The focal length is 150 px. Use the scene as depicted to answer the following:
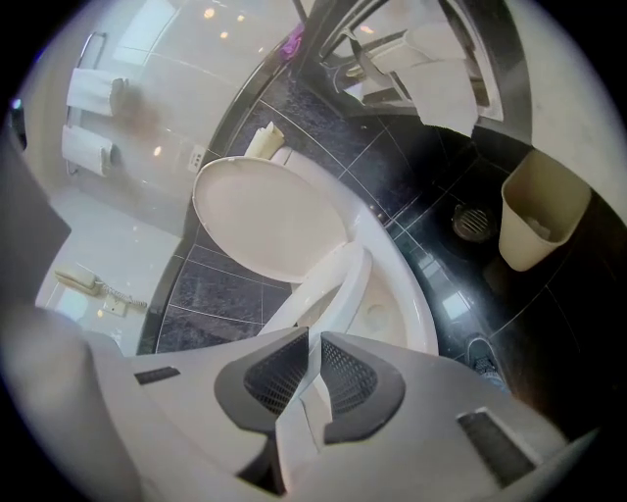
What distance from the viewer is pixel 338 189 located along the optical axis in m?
0.432

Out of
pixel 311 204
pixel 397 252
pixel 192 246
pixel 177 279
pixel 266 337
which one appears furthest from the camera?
pixel 192 246

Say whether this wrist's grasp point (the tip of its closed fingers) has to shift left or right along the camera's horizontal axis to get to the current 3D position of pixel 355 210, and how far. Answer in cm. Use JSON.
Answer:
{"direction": "right", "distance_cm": 13.8}

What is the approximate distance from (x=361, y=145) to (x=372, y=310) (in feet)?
2.072

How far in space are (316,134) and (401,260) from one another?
491 millimetres

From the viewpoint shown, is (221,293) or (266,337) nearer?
(266,337)

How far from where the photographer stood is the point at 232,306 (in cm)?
59.9

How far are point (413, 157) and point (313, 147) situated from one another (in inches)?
18.34

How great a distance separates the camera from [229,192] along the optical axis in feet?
1.127

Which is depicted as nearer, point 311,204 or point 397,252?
point 397,252

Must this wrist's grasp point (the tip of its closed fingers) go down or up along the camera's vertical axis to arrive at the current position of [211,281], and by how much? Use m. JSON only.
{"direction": "down", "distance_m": 0.067}

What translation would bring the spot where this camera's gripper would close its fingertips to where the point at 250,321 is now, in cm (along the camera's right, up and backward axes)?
(-28.5, -24.5, -50.7)

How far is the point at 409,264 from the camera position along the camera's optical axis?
2.098ft

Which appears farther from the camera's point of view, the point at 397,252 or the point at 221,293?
the point at 221,293

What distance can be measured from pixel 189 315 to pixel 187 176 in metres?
0.529

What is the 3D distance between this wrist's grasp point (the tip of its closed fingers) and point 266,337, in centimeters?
3.1

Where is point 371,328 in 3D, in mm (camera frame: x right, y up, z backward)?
(207, -265, -484)

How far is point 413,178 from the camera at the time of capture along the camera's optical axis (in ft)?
2.011

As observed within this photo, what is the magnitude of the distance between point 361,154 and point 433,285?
62.1 centimetres

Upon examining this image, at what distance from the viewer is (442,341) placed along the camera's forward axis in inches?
16.50

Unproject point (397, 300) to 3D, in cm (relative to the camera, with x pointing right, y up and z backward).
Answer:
(17.4, -9.4, -28.0)

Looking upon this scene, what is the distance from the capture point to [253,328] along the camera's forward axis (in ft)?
1.961

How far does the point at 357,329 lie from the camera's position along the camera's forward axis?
0.510 meters

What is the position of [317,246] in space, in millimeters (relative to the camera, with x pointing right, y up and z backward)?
(11, 28, -449)

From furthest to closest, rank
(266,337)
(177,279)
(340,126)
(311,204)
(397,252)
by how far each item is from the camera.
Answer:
1. (177,279)
2. (340,126)
3. (311,204)
4. (397,252)
5. (266,337)

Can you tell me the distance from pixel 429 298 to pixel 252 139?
0.911m

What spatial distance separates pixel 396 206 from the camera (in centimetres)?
72.4
